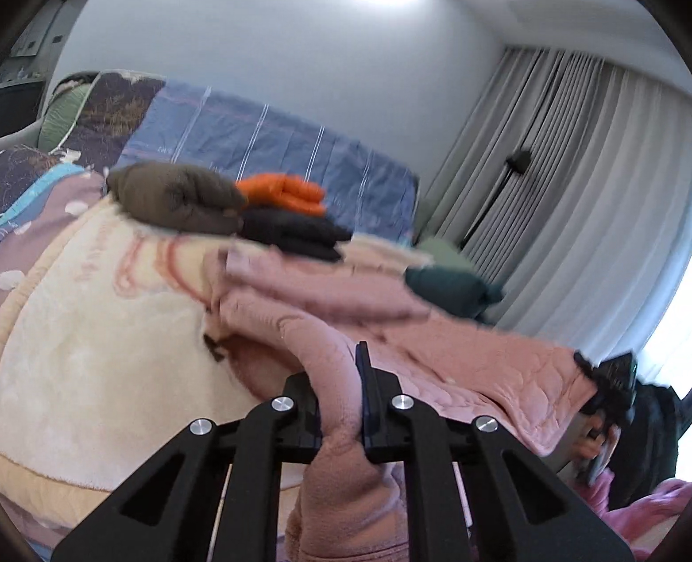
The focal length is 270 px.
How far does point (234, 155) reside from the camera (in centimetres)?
104.3

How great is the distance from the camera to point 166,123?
0.841 metres

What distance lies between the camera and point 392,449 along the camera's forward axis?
66 millimetres

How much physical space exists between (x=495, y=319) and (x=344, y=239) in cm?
109.8

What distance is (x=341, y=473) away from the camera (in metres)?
0.065

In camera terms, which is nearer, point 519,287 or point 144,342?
point 144,342

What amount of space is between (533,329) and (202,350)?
142.5 cm

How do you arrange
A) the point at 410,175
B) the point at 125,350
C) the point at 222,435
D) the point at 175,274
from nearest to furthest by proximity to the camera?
the point at 222,435
the point at 125,350
the point at 175,274
the point at 410,175

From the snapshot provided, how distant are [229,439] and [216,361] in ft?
0.888

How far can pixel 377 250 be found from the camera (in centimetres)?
101.8

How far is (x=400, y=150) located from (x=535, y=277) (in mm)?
1122

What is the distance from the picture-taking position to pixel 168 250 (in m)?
0.429

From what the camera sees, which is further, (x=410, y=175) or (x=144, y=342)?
(x=410, y=175)

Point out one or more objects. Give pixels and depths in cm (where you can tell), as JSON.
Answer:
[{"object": "cream blanket", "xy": [90, 348]}, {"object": "large pink fleece garment", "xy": [392, 330]}, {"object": "blue striped cover", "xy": [268, 136], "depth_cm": 111.5}]

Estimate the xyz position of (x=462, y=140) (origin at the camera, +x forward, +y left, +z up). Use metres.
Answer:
(1.645, -0.838, 1.008)

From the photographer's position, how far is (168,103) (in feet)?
2.719

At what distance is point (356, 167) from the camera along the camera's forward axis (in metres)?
1.368

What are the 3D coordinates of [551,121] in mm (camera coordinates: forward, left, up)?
(1033, -1188, 922)
